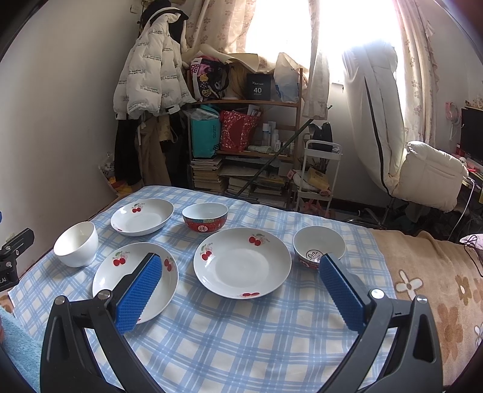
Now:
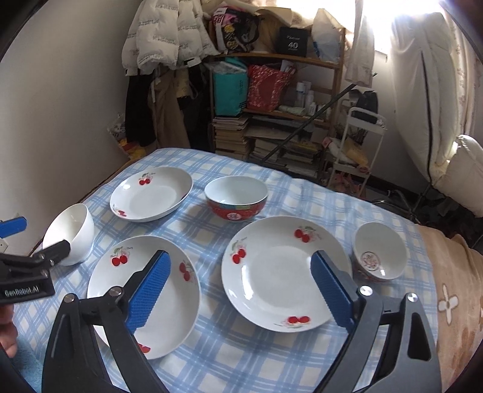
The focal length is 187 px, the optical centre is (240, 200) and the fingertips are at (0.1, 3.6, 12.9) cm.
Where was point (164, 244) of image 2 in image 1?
[153, 247]
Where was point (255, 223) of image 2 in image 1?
[218, 233]
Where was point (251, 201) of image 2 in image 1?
[214, 217]
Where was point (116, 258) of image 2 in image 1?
[117, 260]
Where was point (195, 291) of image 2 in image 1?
[174, 276]
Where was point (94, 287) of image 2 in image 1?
[98, 279]
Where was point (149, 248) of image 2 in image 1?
[142, 252]
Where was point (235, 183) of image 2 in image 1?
[204, 206]
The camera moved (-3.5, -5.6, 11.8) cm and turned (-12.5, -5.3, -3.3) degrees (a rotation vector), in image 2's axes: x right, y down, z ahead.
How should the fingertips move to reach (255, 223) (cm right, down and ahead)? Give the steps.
Match in image 1: (218, 233)
Lens distortion: small
Corrected for the turn = (218, 233) rotated by (12.5, 5.3, 3.3) degrees = (235, 191)
Shift in y = 191 − 223 = -32 px
Pixels from centre = 191 − 200 = -9 px
Depth = (focal length × move down − pixels from centre × move ahead) ÷ shift = (187 × (-5.6) − (-9) × 11.8) ÷ (-32) = (-1047.2 − (-106.2)) ÷ (-32) = -941 ÷ (-32) = 29.4 cm
Right of the camera = (x − centre x) × depth ÷ focal length = (255 − 240) × 29.4 ÷ 187 = 2.4 cm
Down from the camera = (y − centre y) × depth ÷ focal length = (223 − 200) × 29.4 ÷ 187 = 3.6 cm
From the fingertips = (right, down, depth) − fingertips = (2.4, 3.6, 29.4) − (0.1, 3.6, 12.9) = (2.3, 0.0, 16.5) cm
Between the fingers? no
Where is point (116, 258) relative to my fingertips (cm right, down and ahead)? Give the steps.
Match in image 1: (117, 260)
Lens distortion: noticeable, but triangulation still works here
Corrected for the turn = (117, 260) rotated by (12.5, 5.3, 3.3) degrees = (143, 209)
Shift in y = 209 − 258 = -49 px
Pixels from centre = 209 − 200 = 9 px
Depth = (focal length × move down − pixels from centre × move ahead) ÷ shift = (187 × (-5.6) − 9 × 11.8) ÷ (-49) = (-1047.2 − 106.2) ÷ (-49) = -1153.4 ÷ (-49) = 23.5 cm
Right of the camera ≈ -19.5 cm
Down from the camera ≈ 9.0 cm
From the fingertips = (right, down, depth) − fingertips = (-19.5, 9.0, 23.5) − (0.1, 3.6, 12.9) = (-19.6, 5.4, 10.6) cm
Between the fingers? no
